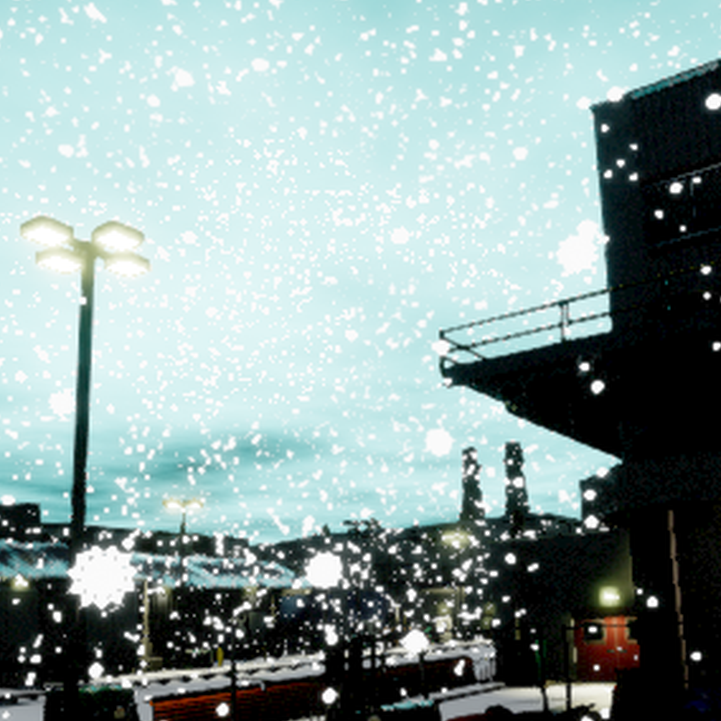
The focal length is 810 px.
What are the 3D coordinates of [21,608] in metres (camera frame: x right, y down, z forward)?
(-13.36, 10.19, 33.66)

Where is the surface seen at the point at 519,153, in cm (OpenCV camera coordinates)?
(156, -191, 788)

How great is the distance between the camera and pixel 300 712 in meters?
19.4

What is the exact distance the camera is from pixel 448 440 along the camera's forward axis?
466 cm

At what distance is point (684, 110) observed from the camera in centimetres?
1979

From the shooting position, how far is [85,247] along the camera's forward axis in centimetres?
1741

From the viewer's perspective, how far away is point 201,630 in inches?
2414

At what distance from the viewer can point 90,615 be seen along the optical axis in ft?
118

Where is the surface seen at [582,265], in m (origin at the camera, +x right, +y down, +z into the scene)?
(0.78, -0.31, 2.80)

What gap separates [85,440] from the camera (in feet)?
53.4

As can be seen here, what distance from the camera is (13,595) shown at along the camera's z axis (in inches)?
1323

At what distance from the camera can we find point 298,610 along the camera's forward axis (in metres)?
73.7
